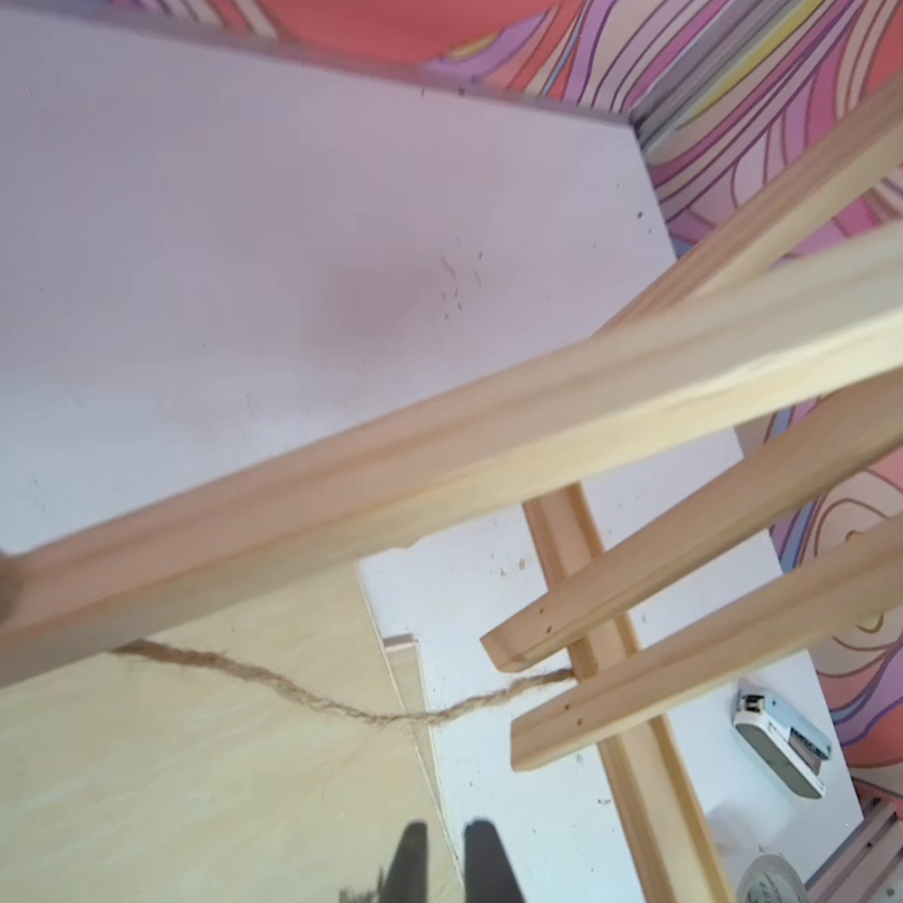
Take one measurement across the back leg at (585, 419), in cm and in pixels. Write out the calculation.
Physical size ≈ 1.6 cm
Edges: (561, 351), (604, 470)
Size in pixels = √((604 - 561)² + (470 - 351)²) = 127 px
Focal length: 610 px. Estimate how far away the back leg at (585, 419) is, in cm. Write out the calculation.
Depth = focal length × physical size / size in pixels = 610 × 1.6 / 127 = 7.7 cm
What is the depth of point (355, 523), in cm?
7.8
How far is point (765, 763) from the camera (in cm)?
53.5
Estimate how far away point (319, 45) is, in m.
0.485
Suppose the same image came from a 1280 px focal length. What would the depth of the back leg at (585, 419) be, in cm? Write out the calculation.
Depth = focal length × physical size / size in pixels = 1280 × 1.6 / 127 = 16.1 cm
